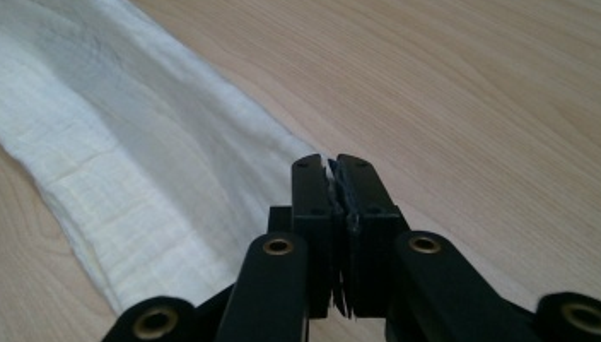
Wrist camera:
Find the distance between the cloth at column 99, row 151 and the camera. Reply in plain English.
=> 7.8 inches from the camera.
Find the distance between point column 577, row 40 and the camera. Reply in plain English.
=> 9.4 inches from the camera.
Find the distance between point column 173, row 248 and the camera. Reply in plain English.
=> 6.6 inches from the camera.
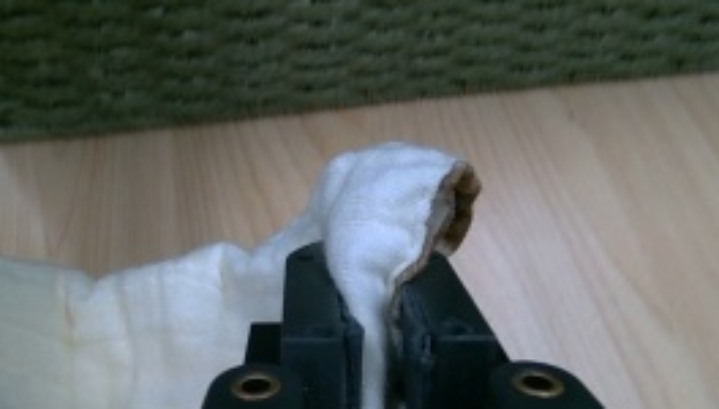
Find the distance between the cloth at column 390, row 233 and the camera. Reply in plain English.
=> 3.5 inches from the camera.
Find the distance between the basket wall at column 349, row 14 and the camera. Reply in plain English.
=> 9.0 inches from the camera.
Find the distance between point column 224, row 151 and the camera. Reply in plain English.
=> 10.0 inches from the camera.
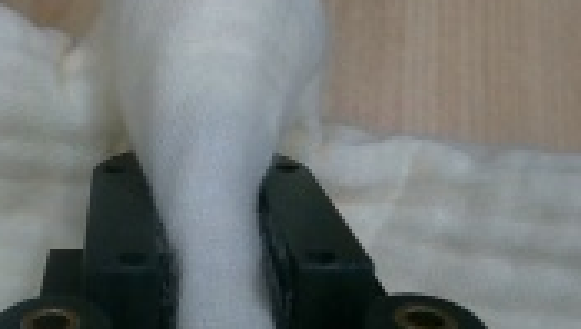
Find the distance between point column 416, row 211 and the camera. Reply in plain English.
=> 4.6 inches from the camera.
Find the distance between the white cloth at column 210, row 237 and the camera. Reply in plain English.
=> 3.0 inches from the camera.
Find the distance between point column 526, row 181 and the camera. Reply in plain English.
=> 4.8 inches from the camera.
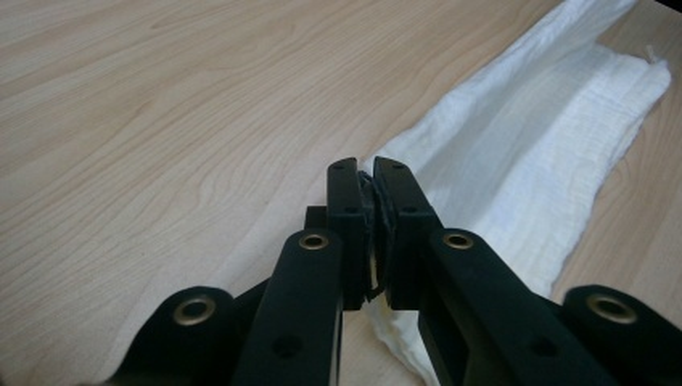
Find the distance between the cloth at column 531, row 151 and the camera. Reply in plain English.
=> 8.7 inches from the camera.
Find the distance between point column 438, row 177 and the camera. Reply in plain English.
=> 7.8 inches from the camera.
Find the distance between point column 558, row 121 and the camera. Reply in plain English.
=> 9.3 inches from the camera.
